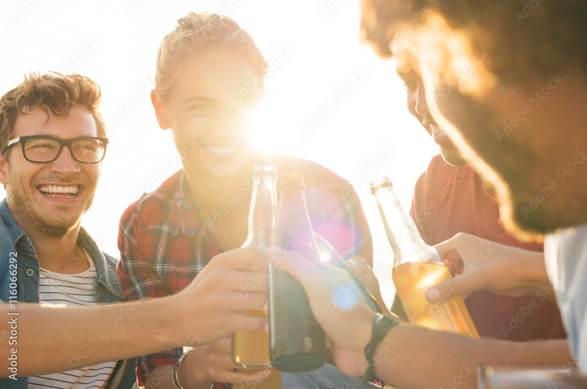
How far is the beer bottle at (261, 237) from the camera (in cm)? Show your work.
Edges: (259, 165), (250, 368)
Real span ≈ 24.8 cm
Apparent span = √((259 − 250)² + (368 − 165)²) = 203 px
Focal length ≈ 600 px
Depth = focal length × real span / apparent span = 600 × 24.8 / 203 = 73.3 cm
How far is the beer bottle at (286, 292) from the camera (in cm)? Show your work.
Edges: (299, 175), (297, 373)
Real span ≈ 20.0 cm
Apparent span = √((299 − 297)² + (373 − 175)²) = 198 px
Depth = focal length × real span / apparent span = 600 × 20.0 / 198 = 60.6 cm
